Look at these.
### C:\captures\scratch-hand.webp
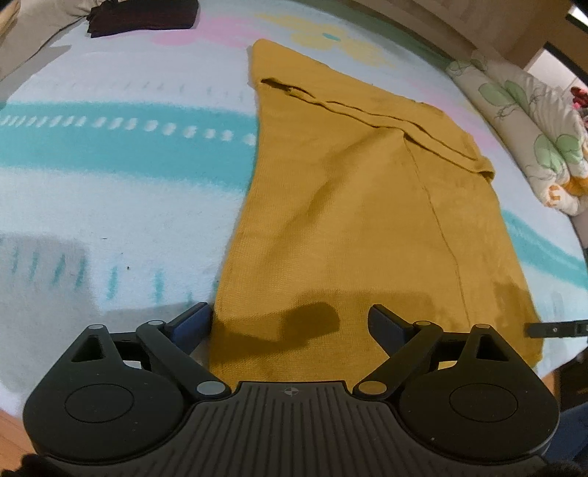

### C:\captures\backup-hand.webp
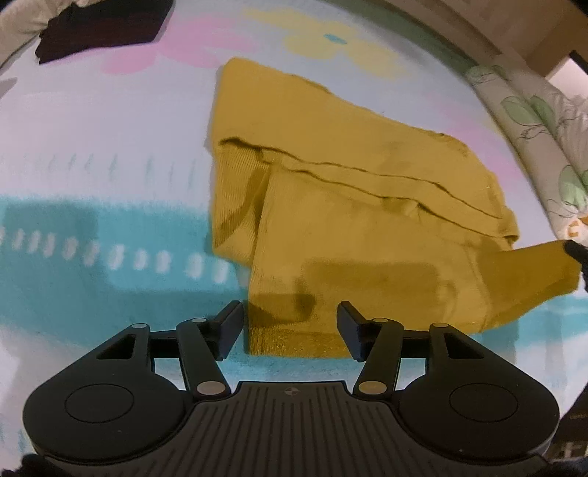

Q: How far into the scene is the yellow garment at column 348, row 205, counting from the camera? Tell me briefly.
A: Approximately 0.199 m.
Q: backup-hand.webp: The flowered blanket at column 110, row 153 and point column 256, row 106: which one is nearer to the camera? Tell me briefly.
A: The flowered blanket at column 110, row 153 is in front.
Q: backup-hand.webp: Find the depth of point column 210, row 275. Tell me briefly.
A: Around 0.168 m.
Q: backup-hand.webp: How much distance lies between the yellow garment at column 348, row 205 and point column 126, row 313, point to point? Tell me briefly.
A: I'd say 0.167 m.
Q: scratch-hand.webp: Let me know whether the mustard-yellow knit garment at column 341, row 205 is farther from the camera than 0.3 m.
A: No
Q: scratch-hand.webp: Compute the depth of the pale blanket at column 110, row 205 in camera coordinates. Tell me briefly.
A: 0.155 m.
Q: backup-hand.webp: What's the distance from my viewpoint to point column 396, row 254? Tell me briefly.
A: 0.199 m from the camera.
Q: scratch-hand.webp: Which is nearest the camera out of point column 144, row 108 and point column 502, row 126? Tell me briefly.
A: Point column 144, row 108 is in front.
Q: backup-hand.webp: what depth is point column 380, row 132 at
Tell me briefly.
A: Roughly 0.286 m.
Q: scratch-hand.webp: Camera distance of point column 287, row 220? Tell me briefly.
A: Roughly 0.192 m from the viewpoint.
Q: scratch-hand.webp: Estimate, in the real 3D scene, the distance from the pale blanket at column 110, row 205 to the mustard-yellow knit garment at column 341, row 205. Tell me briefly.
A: 0.173 m
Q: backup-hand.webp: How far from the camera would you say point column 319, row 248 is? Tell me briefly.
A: 0.182 m from the camera.
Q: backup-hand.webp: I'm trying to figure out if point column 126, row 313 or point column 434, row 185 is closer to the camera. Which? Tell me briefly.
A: Point column 126, row 313 is nearer the lens.
